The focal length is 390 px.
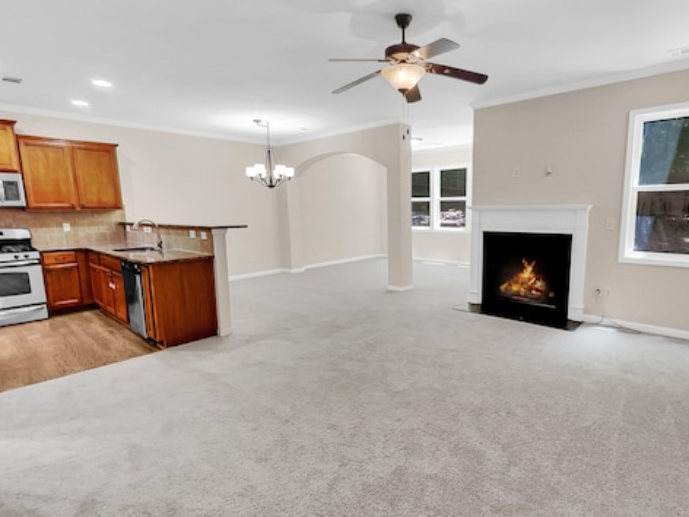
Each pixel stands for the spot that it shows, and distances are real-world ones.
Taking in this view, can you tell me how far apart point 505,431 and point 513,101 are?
13.3 ft

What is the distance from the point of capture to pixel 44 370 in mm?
3821

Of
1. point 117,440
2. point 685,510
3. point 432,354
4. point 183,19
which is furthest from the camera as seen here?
point 432,354

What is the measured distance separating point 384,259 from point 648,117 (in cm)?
682

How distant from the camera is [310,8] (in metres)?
2.80

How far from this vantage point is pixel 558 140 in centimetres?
440

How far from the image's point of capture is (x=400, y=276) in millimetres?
6432

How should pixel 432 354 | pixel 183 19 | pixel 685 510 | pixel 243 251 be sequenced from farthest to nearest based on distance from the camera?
pixel 243 251 > pixel 432 354 > pixel 183 19 > pixel 685 510

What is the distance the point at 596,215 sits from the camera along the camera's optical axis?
4.21m

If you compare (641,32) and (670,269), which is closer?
(641,32)

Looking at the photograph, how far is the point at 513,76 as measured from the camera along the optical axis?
4085 millimetres

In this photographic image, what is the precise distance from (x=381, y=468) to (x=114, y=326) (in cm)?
428

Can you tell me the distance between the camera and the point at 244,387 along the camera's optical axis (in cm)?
322

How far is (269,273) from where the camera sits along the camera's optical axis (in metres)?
8.46

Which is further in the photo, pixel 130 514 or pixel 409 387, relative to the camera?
pixel 409 387

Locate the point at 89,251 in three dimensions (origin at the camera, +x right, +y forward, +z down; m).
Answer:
(-3.43, 5.81, -0.08)

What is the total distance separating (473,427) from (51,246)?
6283 mm

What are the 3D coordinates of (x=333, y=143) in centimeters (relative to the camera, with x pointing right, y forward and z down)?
(-14, 716, -207)

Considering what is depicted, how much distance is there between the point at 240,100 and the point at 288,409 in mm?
4030

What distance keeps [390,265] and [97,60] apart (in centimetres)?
447

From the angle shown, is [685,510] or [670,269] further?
[670,269]

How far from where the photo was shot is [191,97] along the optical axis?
5.13 meters

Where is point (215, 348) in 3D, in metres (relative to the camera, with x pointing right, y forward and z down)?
(-1.29, 4.18, 0.93)
